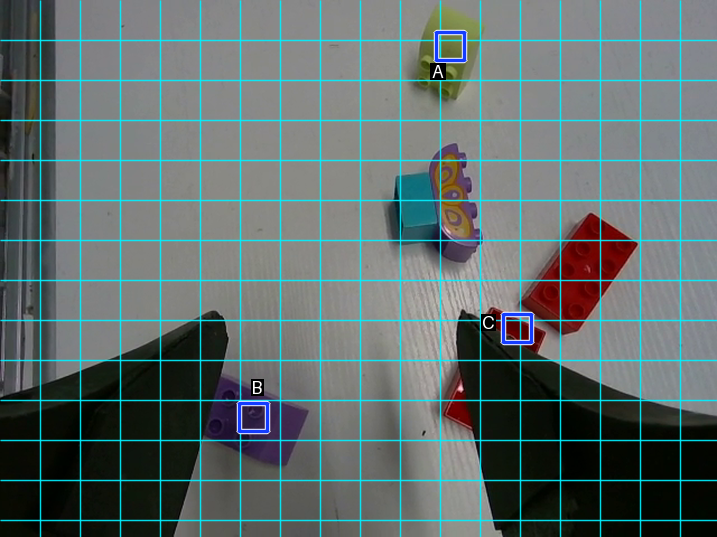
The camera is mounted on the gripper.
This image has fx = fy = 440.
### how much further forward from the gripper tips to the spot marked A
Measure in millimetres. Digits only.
188

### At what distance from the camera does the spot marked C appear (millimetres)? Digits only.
235

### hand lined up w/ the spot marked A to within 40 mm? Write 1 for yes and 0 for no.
0

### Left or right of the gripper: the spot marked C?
right

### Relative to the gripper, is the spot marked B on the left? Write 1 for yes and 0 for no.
1

